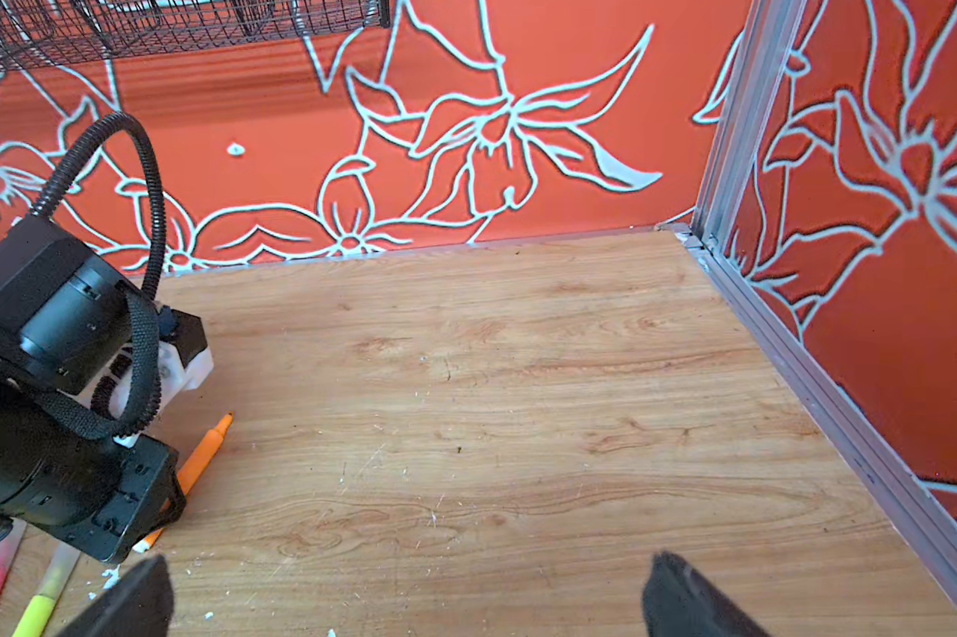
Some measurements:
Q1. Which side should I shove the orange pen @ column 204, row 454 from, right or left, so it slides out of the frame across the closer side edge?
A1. Right.

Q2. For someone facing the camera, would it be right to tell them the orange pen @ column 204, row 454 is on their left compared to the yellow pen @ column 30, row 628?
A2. Yes.

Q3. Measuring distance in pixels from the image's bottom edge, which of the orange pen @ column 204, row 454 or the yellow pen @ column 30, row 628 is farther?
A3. The orange pen.

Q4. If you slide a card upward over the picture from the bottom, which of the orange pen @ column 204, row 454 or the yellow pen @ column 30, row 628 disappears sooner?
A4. The yellow pen.

